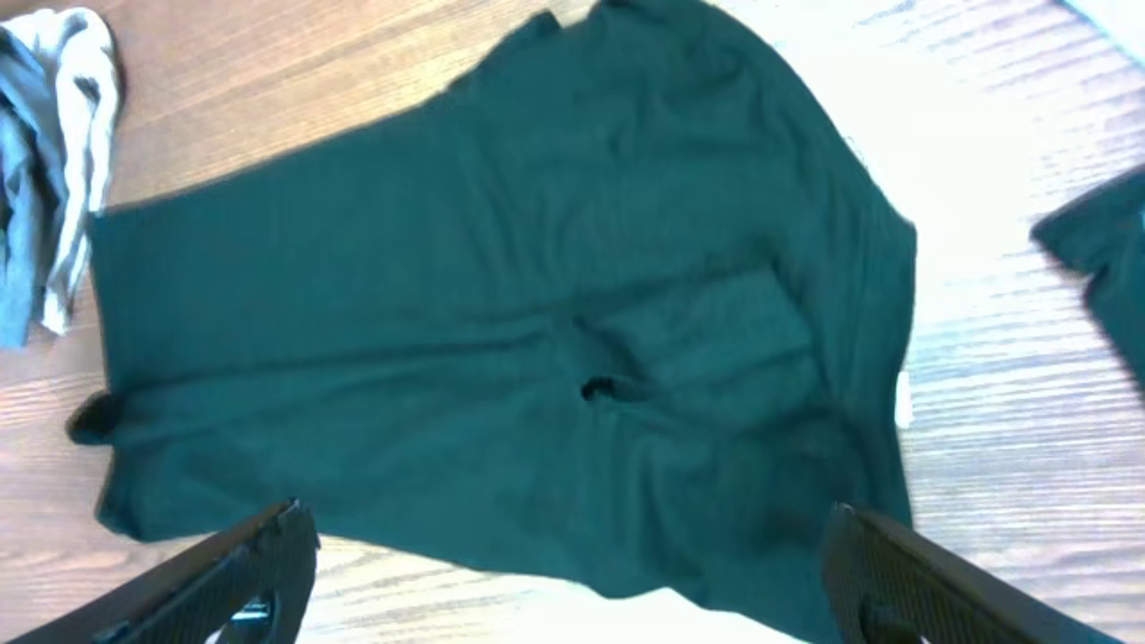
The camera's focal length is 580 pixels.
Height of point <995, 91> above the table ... 0 millimetres
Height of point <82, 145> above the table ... 24 millimetres
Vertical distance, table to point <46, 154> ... 45 millimetres
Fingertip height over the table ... 250 millimetres
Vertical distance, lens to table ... 340 millimetres
